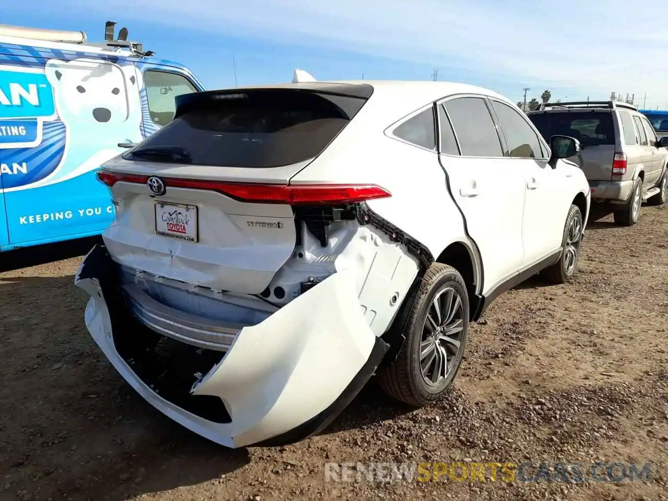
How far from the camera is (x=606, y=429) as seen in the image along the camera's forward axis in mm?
2846

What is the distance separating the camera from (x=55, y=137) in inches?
218

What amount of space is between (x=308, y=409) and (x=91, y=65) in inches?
203

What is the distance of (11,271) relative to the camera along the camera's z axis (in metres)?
5.82

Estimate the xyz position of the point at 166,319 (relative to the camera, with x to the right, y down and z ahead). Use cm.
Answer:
(-80, 33, 258)

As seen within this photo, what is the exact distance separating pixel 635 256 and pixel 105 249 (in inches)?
238

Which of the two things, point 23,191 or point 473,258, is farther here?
point 23,191

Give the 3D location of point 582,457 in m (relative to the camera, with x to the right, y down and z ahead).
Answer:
(1.21, 1.01, 2.63)

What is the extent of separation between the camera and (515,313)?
15.1 ft

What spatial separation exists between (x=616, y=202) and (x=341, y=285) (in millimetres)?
7422

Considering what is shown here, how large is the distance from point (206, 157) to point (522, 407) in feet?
7.25

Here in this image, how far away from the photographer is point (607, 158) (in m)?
7.84

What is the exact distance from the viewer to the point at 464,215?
3059mm

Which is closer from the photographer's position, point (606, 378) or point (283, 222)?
point (283, 222)

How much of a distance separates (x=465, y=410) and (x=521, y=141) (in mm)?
2182

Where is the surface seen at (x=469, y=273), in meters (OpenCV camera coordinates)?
(0.85, 0.14, 3.37)

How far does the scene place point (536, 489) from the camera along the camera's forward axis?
7.95ft

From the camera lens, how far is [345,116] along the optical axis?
256cm

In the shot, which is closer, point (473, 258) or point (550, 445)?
point (550, 445)

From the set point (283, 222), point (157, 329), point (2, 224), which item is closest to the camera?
point (283, 222)

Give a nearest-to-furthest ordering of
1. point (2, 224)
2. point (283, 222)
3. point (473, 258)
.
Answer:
point (283, 222) < point (473, 258) < point (2, 224)

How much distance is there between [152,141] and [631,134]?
794cm

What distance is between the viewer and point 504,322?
173 inches
